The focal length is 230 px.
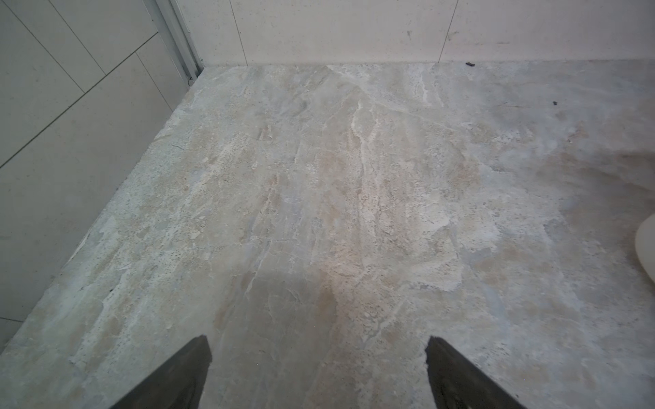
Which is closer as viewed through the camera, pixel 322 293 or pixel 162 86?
pixel 322 293

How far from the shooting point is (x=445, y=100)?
0.27 m

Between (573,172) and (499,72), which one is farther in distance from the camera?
(499,72)

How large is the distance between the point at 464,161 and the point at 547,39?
0.755 feet

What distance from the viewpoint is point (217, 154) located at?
0.791ft

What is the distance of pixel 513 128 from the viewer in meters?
0.23

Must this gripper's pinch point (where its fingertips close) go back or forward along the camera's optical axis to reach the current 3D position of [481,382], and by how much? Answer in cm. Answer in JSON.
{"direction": "back", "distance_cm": 2.8}

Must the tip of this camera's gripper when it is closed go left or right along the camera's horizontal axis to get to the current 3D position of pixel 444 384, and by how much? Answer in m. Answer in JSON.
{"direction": "right", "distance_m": 0.043}

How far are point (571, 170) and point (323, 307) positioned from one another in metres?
0.24

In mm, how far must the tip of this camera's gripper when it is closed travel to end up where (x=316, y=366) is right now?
56

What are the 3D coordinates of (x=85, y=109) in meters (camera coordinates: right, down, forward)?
(-0.256, -0.099, 0.246)

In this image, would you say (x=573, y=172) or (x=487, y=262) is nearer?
(x=487, y=262)

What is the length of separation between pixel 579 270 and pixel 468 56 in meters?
0.28

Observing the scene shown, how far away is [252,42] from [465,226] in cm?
36.1

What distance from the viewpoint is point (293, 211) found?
194 mm

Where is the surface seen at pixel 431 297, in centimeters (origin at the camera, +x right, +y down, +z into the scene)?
(7.2, 5.6, 15.1)

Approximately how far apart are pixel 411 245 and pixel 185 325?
0.17 metres

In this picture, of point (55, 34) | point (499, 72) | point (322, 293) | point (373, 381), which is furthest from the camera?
point (499, 72)

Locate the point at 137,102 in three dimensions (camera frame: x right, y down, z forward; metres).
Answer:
(-0.246, -0.130, 0.304)

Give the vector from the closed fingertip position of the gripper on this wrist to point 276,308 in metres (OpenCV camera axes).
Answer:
(-0.031, 0.014, 0.059)

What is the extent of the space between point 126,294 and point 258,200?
0.11m

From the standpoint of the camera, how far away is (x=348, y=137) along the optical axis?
0.786 feet

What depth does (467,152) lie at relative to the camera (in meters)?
0.22

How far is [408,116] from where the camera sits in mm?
253

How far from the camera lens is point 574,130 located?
223 mm

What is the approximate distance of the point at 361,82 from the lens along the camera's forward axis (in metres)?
0.30

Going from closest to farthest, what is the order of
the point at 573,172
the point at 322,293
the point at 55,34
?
the point at 322,293 < the point at 573,172 < the point at 55,34
